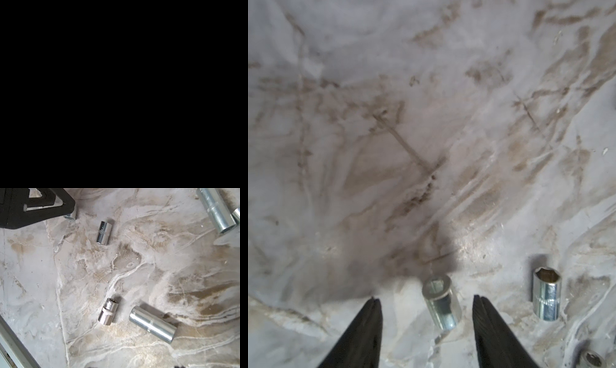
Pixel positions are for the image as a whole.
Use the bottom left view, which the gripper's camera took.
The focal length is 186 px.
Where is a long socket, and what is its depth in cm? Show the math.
Location: (152, 324)
Edge pixels: (131, 311), (174, 336)
Span in pixels = √((174 - 131)² + (336 - 311)²) = 50 px
Physical span ≈ 4.8 cm
Depth = focal length · physical span / span in pixels = 186 · 4.8 / 50 = 17.9 cm
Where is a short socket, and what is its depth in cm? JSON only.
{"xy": [107, 311], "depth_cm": 20.4}
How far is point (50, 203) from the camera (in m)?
0.22
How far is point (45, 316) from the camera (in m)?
0.26
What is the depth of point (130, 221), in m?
0.22
